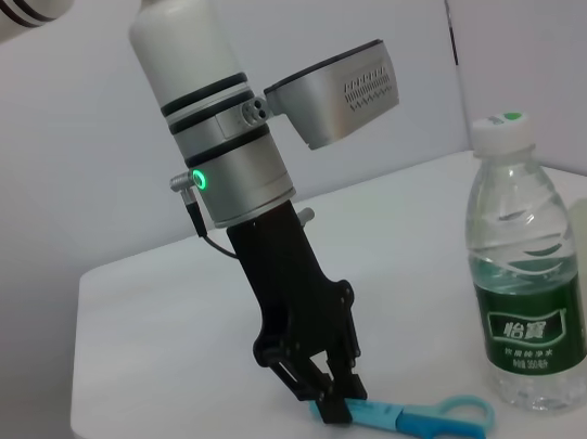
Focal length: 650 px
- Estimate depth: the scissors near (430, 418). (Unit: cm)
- 41 cm
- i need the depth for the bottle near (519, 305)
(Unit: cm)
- 39 cm
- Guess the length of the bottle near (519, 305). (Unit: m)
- 0.18 m
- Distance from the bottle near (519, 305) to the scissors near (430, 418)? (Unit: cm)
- 9 cm
